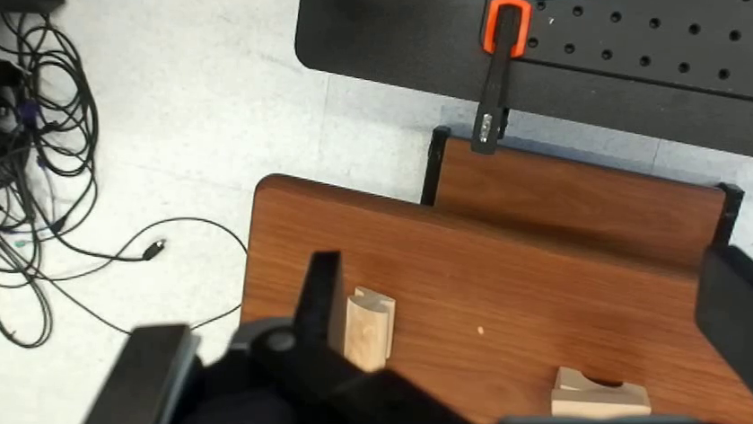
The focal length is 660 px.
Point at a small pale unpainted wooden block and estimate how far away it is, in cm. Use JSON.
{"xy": [586, 399], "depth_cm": 44.6}
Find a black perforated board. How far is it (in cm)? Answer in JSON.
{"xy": [741, 22], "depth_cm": 43.5}
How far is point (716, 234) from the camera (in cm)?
105.7
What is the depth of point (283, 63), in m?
1.271
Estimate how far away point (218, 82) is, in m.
1.310
